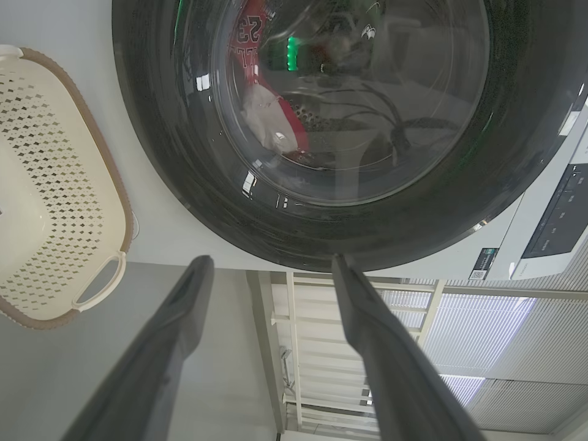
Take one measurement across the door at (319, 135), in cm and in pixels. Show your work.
True size ≈ 43.0 cm
Opposite edges: (138, 135), (563, 135)
Size in pixels = 563 - 138 = 425 px
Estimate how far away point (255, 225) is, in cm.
38.1
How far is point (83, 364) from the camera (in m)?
0.528
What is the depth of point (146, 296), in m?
0.719
